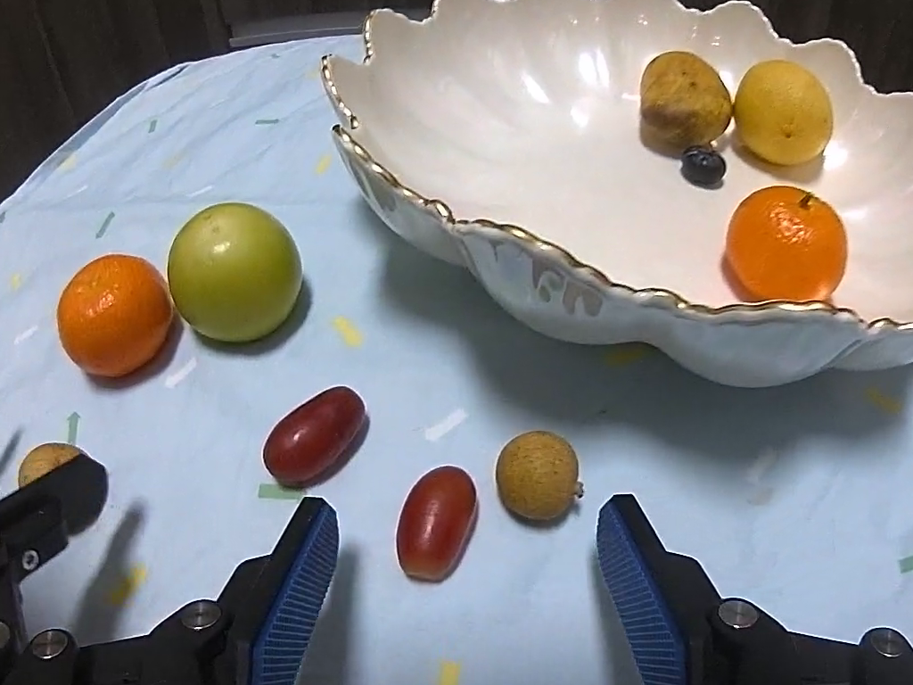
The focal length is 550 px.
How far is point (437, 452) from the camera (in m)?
0.16
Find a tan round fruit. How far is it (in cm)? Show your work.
Pixel: (537, 475)
Edge pixels: (531, 431), (544, 525)
Size in pixels = sqrt((544 - 531)^2 + (525 - 431)^2) = 95 px
Physical size: about 2.5 cm
Depth = focal length * physical size / size in pixels = 550 * 2.5 / 95 = 14.5 cm
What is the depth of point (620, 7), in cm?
26.7
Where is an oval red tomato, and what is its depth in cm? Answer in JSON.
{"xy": [437, 535], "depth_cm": 12.8}
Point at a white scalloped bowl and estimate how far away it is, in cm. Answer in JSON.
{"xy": [548, 257], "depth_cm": 10.5}
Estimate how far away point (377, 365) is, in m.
0.17
